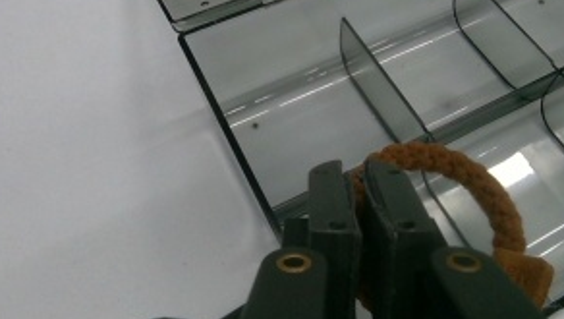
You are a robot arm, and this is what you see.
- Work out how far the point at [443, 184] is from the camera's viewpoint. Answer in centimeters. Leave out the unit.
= 15.6
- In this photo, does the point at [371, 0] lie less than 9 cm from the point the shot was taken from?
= Nope
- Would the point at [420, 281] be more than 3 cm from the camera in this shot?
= Yep
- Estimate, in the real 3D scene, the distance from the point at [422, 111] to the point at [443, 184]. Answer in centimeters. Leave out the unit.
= 3.3
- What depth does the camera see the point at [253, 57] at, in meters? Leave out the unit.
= 0.186
